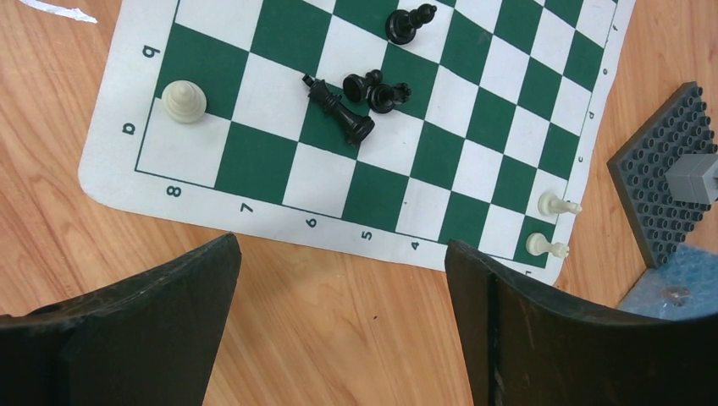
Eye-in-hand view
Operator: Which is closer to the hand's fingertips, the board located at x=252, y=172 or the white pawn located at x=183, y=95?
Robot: Relative to the fingertips, the closer of the board located at x=252, y=172 and the white pawn located at x=183, y=95 is the board.
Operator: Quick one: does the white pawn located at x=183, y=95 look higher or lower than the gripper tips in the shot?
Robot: In the shot, the white pawn located at x=183, y=95 appears higher than the gripper tips.
